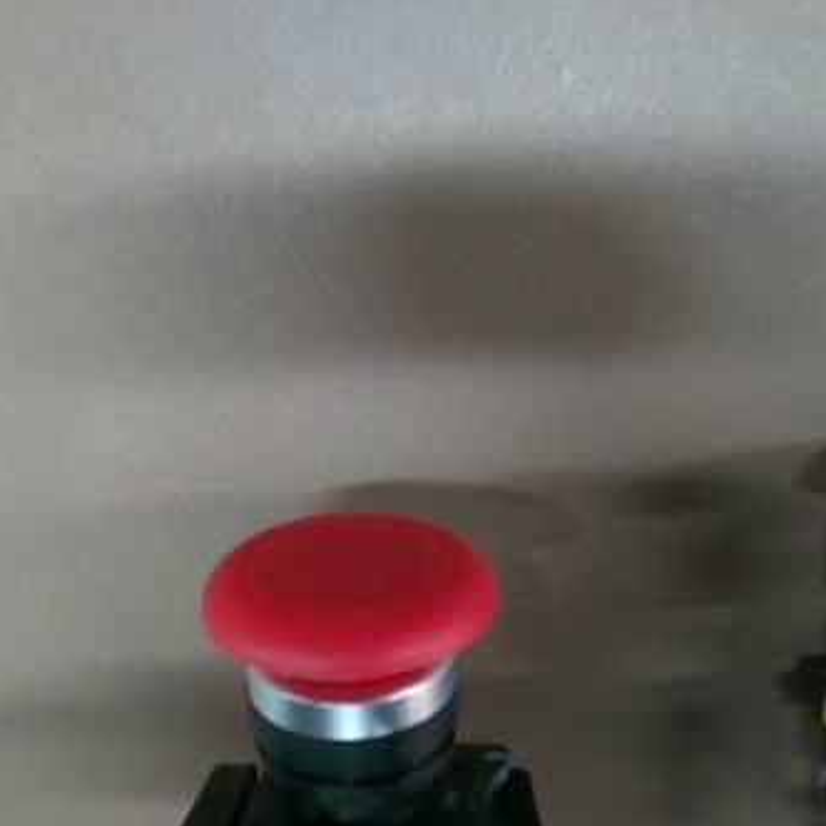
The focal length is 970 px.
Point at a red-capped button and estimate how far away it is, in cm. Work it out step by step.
Position in the image: (337, 603)
Edge pixels: (202, 607), (496, 607)
Span in pixels = 496 - 202 = 294 px
Actual span ≈ 3.8 cm
Depth = focal length · actual span / span in pixels = 970 · 3.8 / 294 = 12.5 cm
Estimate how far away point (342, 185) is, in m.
0.15
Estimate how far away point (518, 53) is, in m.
0.14
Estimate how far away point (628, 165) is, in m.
0.14
